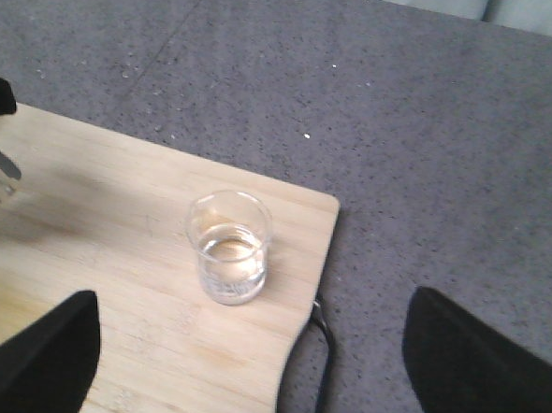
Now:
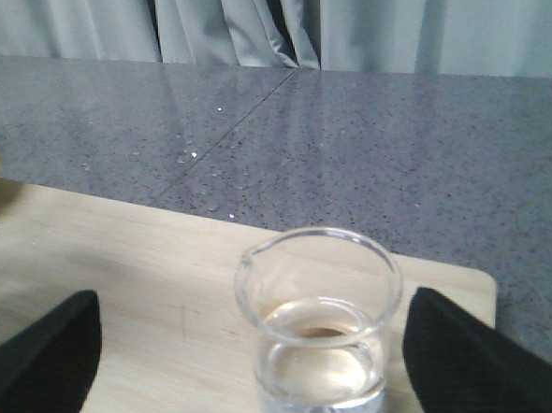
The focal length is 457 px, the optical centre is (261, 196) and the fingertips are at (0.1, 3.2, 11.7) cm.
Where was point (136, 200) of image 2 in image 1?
[93, 116]
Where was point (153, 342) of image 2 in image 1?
[131, 239]
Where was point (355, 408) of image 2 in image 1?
[248, 281]
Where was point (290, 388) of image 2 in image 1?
[216, 273]
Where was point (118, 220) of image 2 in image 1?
[87, 142]
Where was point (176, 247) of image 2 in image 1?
[135, 168]
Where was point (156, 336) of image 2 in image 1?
[132, 236]
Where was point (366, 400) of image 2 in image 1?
[254, 277]
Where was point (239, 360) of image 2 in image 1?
[186, 252]
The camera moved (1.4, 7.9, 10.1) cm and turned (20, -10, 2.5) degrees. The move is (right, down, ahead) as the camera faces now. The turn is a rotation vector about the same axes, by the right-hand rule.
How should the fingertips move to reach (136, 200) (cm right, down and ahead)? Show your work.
In image 1: (93, 116)
Lens distortion: small
Without the rotation = (93, 116) rotated by (-20, 10, -2.5) degrees = (180, 283)
Shift in y = 283 − 200 = 83 px
Pixels from centre = 283 − 196 = 87 px
Depth = (focal length × move down − pixels from centre × move ahead) / shift = (457 × 7.9 − 87 × 10.1) / 83 = (3610.3 − 878.7) / 83 = 2731.6 / 83 = 32.9 cm
Right of the camera = (x − centre x) × depth / focal length = (136 − 261) × 32.9 / 457 = -9.0 cm
Down from the camera = (y − centre y) × depth / focal length = (200 − 196) × 32.9 / 457 = 0.3 cm
Offset = (right, down, depth) − fingertips = (-9.0, 0.3, 32.9) − (0.1, 3.2, 11.7) = (-9.1, -2.9, 21.2) cm
Would closing now pinch that exact spot? no
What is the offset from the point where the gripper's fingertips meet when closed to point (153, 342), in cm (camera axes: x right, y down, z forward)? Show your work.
In image 1: (131, 239)
Lens distortion: small
Without the rotation = (131, 239) rotated by (-20, 10, -2.5) degrees = (212, 413)
Shift in y = 413 − 342 = 71 px
Pixels from centre = 413 − 196 = 217 px
Depth = (focal length × move down − pixels from centre × move ahead) / shift = (457 × 7.9 − 217 × 10.1) / 71 = (3610.3 − 2191.7) / 71 = 1418.6 / 71 = 20.0 cm
Right of the camera = (x − centre x) × depth / focal length = (153 − 261) × 20.0 / 457 = -4.7 cm
Down from the camera = (y − centre y) × depth / focal length = (342 − 196) × 20.0 / 457 = 6.4 cm
Offset = (right, down, depth) − fingertips = (-4.7, 6.4, 20.0) − (0.1, 3.2, 11.7) = (-4.8, 3.2, 8.3) cm
Would closing now pinch that exact spot? no
